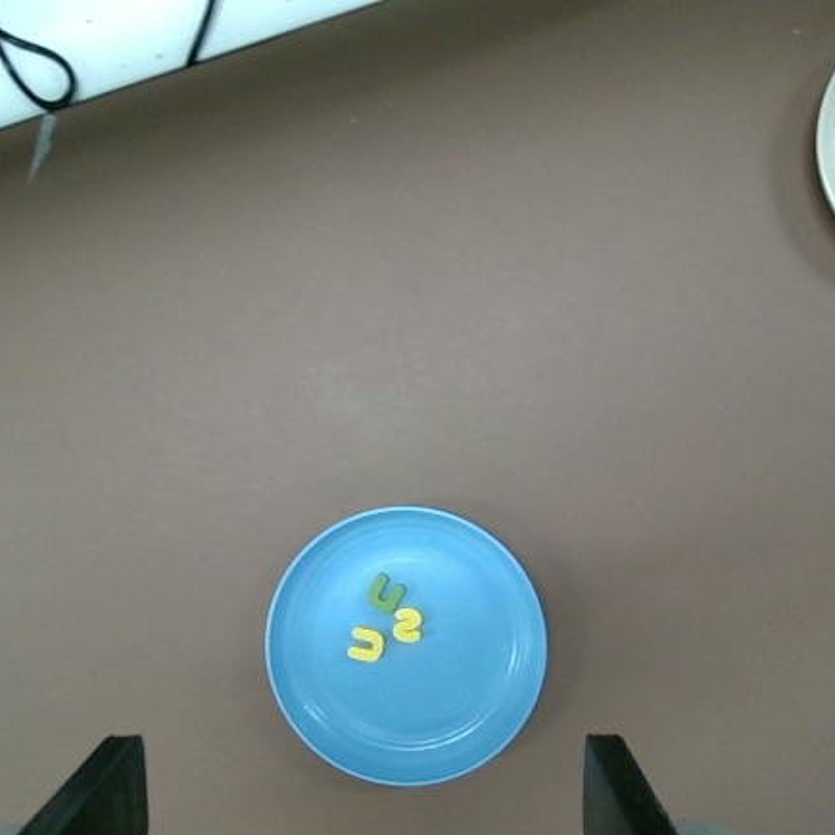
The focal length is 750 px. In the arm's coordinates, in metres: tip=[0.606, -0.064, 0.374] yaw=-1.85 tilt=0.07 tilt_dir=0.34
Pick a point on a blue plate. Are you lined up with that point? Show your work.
Blue plate: at (405, 624)
Spot straight below the gripper: (424, 541)
Offset right in the image ≈ -0.014 m
Offset up in the image ≈ -0.059 m
Image right, in the arm's axes = (cos(yaw), sin(yaw)) = (cos(-1.85), sin(-1.85)) = (-0.276, -0.961)
Image up, in the arm's axes = (-sin(yaw), cos(yaw)) = (0.961, -0.276)
Move = offset right × image right + offset up × image up = -0.014 × (-0.276, -0.961) + (-0.059) × (0.961, -0.276) = (-0.053, 0.030) m
New position = tip + move = (0.606, -0.064) + (-0.053, 0.030) = (0.553, -0.034) m
Length of the move = √((-0.053)² + 0.030²) = 0.061 m
Lined up (within 0.02 m)? 0.061 ≥ 0.02, so no
